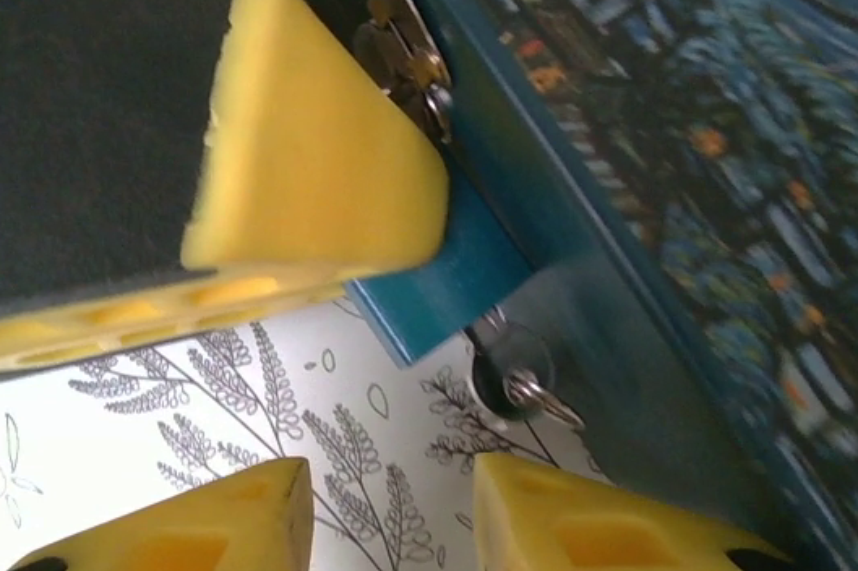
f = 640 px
In the wrist image, what vertical offset does the padlock at [441, 278] have from the end effector's pointing axis?
Options: 3.1 centimeters up | 3.1 centimeters down
3.1 centimeters up
What lateral offset do the fingertips have to make up to be aligned with the key at [511, 378]?
Options: 2.4 centimeters left | 2.4 centimeters right
2.4 centimeters right
Is the key at [511, 378] still farther away than 8.3 centimeters along the line the tool tip is pointing?
Options: Yes | No
No
how far forward must the claw go to be level with the padlock at [441, 278]
0.8 centimeters
Estimate the left/right move needed to align the gripper with the padlock at [441, 278].
0.7 centimeters right
